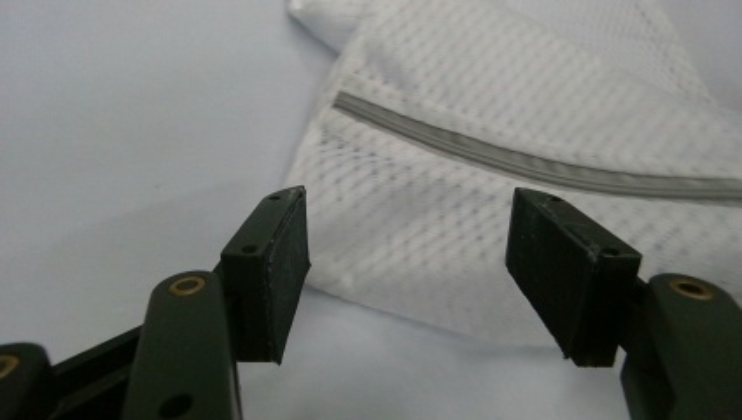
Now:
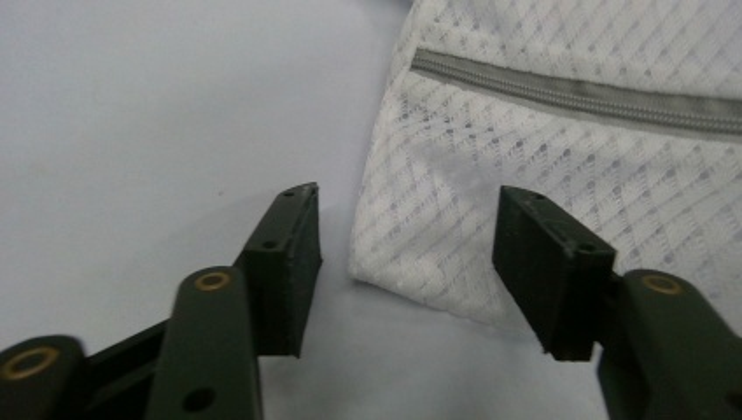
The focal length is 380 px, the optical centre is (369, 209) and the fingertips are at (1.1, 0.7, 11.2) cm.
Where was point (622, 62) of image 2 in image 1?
[483, 123]
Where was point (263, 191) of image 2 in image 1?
[197, 189]
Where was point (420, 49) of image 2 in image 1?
[342, 93]
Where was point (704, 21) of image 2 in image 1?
[535, 106]
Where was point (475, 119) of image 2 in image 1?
[378, 151]
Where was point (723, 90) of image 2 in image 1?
[543, 152]
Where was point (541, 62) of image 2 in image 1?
[430, 115]
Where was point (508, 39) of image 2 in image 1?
[408, 95]
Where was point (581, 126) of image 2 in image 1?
[454, 165]
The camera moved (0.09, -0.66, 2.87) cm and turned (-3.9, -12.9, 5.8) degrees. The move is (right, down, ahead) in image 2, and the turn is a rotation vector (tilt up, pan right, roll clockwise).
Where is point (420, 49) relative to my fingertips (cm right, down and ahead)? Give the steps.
Same point in image 1: (342, 93)
Lens distortion: small, but there's too little parallax to triangulate reliably
Depth ≈ 14.4 cm
Right of the camera = (x - centre x) × depth / focal length = (420 - 369) × 14.4 / 380 = 1.9 cm
Down from the camera = (y - centre y) × depth / focal length = (49 - 209) × 14.4 / 380 = -6.1 cm
From the fingertips = (right, down, depth) - fingertips = (1.9, -6.1, 14.4) - (1.1, 0.7, 11.2) = (0.8, -6.8, 3.2) cm
Would closing now pinch that exact spot? no
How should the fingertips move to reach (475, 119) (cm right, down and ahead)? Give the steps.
Same point in image 1: (378, 151)
Lens distortion: small
With the camera's turn undone = (378, 151) rotated by (3.9, 12.9, -5.8) degrees = (459, 117)
Disparity in x = 459 - 475 = -16 px
Pixels from centre = 459 - 369 = 90 px
Depth = (focal length × move right - pixels from centre × move ahead) / disparity = (380 × 0.09 - 90 × 2.87) / (-16) = (34.2 - 258.3) / (-16) = -224.1 / (-16) = 14.0 cm
Right of the camera = (x - centre x) × depth / focal length = (475 - 369) × 14.0 / 380 = 3.9 cm
Down from the camera = (y - centre y) × depth / focal length = (119 - 209) × 14.0 / 380 = -3.3 cm
From the fingertips = (right, down, depth) - fingertips = (3.9, -3.3, 14.0) - (1.1, 0.7, 11.2) = (2.8, -4.0, 2.8) cm
Would closing now pinch that exact spot? no
